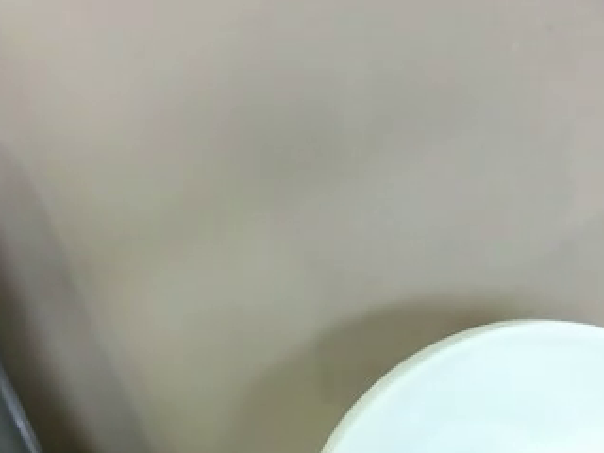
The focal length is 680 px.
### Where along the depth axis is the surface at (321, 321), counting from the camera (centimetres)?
Around 18.2 centimeters.

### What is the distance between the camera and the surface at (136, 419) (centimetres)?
Around 17.3 centimeters.

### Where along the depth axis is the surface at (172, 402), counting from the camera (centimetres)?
Around 17.5 centimeters.

